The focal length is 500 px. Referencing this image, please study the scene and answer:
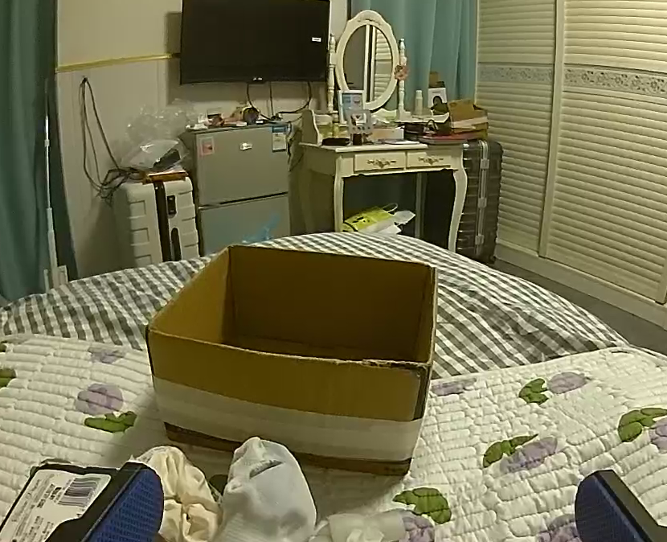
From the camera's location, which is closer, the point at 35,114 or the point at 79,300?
the point at 79,300

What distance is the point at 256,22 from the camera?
2.080m

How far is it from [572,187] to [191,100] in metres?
1.907

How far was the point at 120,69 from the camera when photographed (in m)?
1.919

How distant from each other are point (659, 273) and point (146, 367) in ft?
7.392

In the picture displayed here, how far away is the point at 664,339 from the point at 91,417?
2.220 meters

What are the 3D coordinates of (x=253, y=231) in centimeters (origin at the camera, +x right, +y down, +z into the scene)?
(-33.6, -16.6, 206.4)

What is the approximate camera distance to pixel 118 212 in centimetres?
188.3

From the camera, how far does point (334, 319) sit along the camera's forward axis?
0.527 m

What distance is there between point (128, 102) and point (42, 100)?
41.8 cm

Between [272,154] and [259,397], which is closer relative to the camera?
[259,397]

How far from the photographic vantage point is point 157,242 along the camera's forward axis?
1819mm

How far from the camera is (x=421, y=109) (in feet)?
8.430

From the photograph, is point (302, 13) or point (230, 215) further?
point (302, 13)

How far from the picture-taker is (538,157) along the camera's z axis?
8.137 feet

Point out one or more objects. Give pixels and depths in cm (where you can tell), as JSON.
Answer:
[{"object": "dressing table", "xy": [380, 163], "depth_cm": 221.4}, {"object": "white sock", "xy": [256, 509], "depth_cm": 25.8}, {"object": "open cardboard box", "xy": [291, 365], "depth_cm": 34.0}, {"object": "cream cloth", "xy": [186, 496], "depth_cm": 30.6}, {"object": "flowered quilt", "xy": [574, 470]}]

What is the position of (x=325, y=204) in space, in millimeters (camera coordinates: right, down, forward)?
(-36, -303, 2253)

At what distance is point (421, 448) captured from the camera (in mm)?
403
